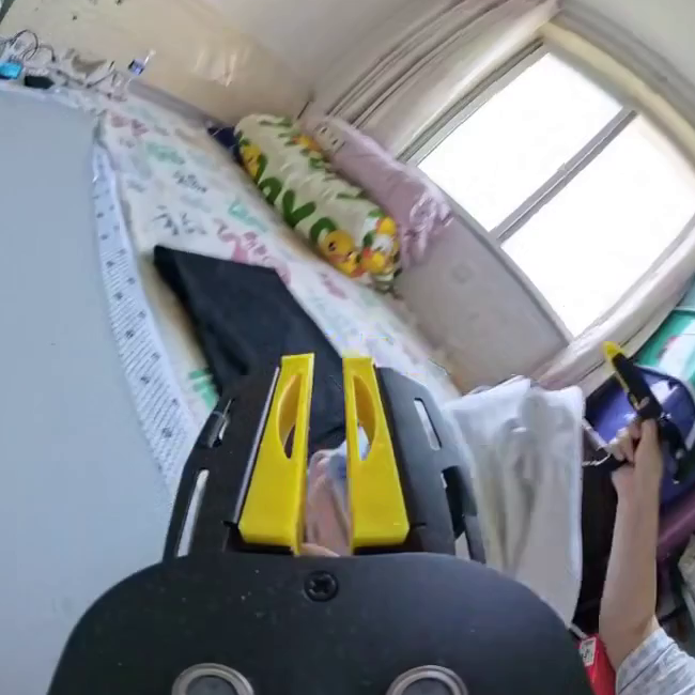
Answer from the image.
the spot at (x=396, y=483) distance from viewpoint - 2.8in
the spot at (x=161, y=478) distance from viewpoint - 8.5in
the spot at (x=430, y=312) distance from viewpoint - 59.2in
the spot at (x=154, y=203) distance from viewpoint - 19.1in
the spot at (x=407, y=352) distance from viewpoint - 41.5in
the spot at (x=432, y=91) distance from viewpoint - 51.3in
